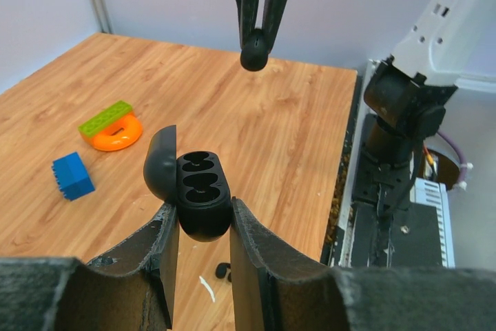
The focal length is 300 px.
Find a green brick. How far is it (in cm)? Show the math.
Position in the image: (121, 108)
Edge pixels: (82, 133), (128, 104)
Apparent span = sqrt((128 - 82)**2 + (133 - 104)**2) = 54 px
Physical span ~ 9.7 cm
Depth = focal length * physical span / apparent span = 300 * 9.7 / 54 = 53.9 cm
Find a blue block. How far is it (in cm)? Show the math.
Position in the image: (71, 174)
Edge pixels: (57, 183), (85, 170)
Apparent span = sqrt((85 - 57)**2 + (183 - 170)**2) = 31 px
Physical span ~ 4.2 cm
Depth = focal length * physical span / apparent span = 300 * 4.2 / 31 = 40.6 cm
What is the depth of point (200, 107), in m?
0.575
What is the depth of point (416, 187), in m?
0.416
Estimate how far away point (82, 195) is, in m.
0.440
